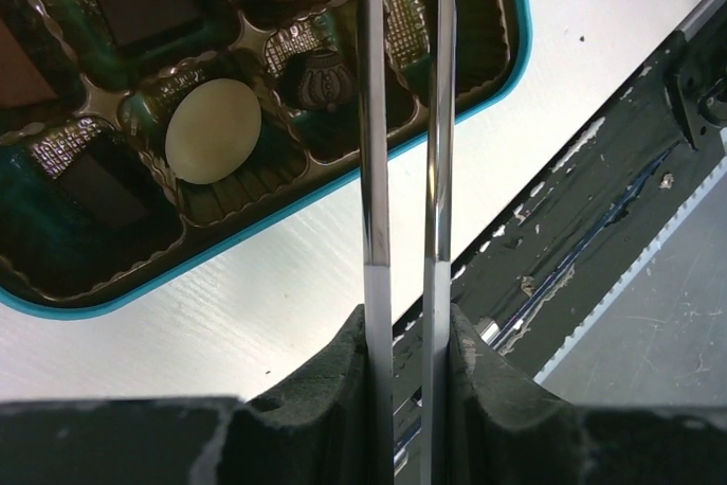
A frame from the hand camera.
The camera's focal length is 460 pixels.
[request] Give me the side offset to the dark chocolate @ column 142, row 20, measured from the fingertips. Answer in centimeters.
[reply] left 7.5 centimetres
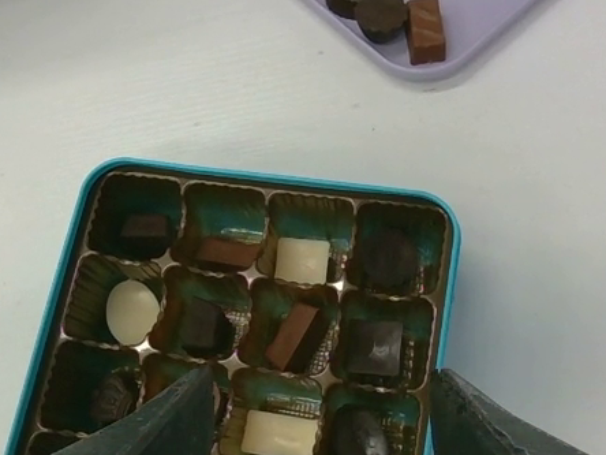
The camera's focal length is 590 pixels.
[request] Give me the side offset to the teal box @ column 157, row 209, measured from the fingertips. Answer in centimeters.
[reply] left 8.5 centimetres
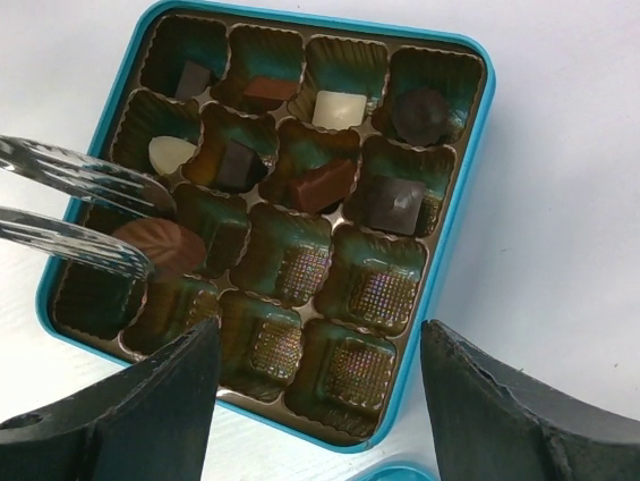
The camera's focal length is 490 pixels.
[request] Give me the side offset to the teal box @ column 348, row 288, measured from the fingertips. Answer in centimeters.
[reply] right 1.4 centimetres
